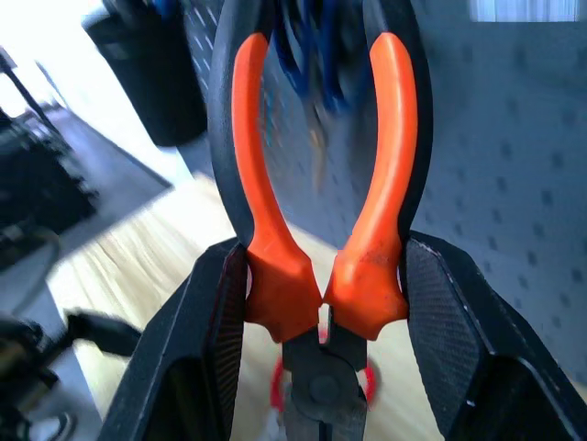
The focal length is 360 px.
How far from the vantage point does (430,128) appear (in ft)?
0.295

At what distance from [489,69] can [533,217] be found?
10.1 centimetres

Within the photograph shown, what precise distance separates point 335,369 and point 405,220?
1.64 inches

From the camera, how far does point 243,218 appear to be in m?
0.088

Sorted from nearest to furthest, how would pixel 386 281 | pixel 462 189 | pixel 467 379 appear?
pixel 467 379
pixel 386 281
pixel 462 189

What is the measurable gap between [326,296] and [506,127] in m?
0.174

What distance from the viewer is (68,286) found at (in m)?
0.513

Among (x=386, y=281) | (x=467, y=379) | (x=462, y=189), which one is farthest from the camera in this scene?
(x=462, y=189)

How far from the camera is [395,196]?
8.8 centimetres

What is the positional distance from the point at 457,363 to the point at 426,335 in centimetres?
1.4

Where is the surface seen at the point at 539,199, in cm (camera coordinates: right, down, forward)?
(15.2, -1.2, 21.7)

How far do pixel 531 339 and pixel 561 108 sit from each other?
0.164m

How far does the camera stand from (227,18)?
0.088m

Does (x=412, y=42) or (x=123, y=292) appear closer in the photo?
(x=412, y=42)

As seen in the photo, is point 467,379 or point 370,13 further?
point 370,13

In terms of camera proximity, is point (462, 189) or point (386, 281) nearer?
point (386, 281)

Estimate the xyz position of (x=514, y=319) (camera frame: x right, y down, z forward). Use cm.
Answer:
(4.0, 1.8, 6.4)

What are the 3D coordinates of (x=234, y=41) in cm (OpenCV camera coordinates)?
(-1.3, -4.3, 8.7)

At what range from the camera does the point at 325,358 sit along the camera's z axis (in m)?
0.091

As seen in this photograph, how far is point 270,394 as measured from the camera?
31.9 centimetres

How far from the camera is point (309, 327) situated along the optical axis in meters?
0.089

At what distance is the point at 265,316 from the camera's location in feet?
0.291

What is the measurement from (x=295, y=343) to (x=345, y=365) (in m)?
0.014
